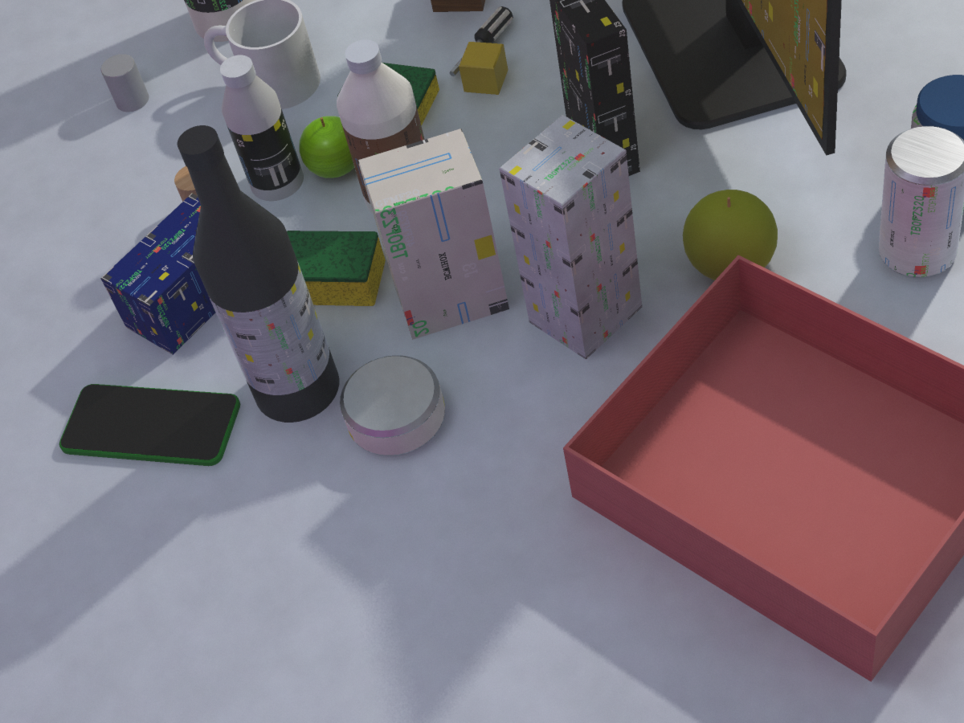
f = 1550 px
Camera distance of the cylinder at (124,83)?
1.59 m
Find the depth of the box at (573,234).
1.21 m
Can you tell if the spot at pixel (360,74) is more than 3 m away from the camera?
Nope
Can you tell if the mug at (275,60) is closer to the camera than the spot at pixel (860,507)?
Nope
The mug at (275,60) is how far from the box at (573,234)?
0.47 m
How far is the spot at pixel (201,696) from me, looking through this camera?
1.19 m
Which one's further back, the spot at pixel (837,12) or the spot at pixel (33,128)?
The spot at pixel (33,128)
What depth does the camera see the spot at pixel (291,358) at?
1.27 m
